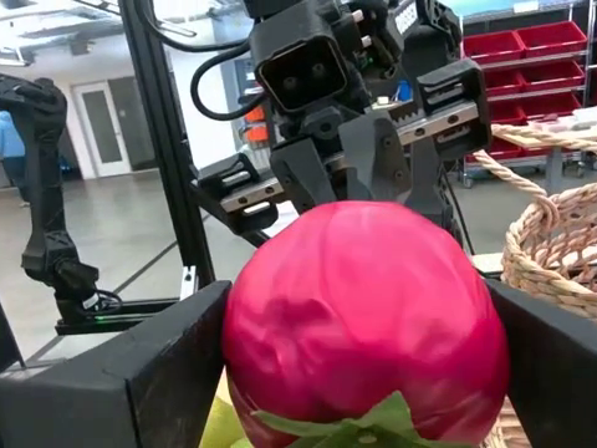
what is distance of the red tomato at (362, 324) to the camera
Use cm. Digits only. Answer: 7.5
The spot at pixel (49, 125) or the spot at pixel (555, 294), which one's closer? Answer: spot at pixel (555, 294)
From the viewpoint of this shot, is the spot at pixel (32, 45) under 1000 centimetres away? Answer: yes
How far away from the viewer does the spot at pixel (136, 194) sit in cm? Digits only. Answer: 533.8
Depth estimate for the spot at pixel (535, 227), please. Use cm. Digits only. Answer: 37.4
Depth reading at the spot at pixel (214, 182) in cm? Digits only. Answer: 27.0
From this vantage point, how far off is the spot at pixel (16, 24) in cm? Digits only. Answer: 476.9
